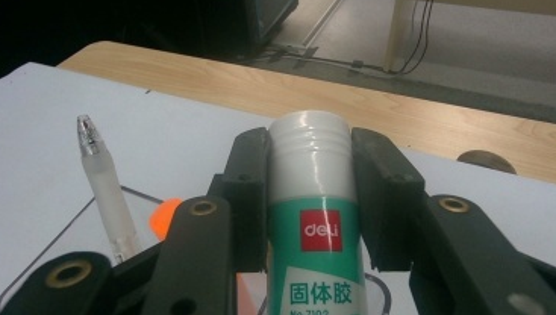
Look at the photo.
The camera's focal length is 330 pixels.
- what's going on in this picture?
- a robot gripper has its dark jaws on either side of a green and white deli glue stick, with a pen and something orange on the white surface behind it.
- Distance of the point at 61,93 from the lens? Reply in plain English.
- The camera is separated from the point at 61,93 by 15.1 in.
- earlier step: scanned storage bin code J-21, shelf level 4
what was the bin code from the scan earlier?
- the bin code was J-21.
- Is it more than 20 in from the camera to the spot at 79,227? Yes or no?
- No.
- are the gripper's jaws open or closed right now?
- partly open, around something
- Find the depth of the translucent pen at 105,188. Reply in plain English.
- The translucent pen at 105,188 has a depth from the camera of 5.5 in.
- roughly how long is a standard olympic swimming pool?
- 50 metres
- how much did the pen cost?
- can't tell from the photo
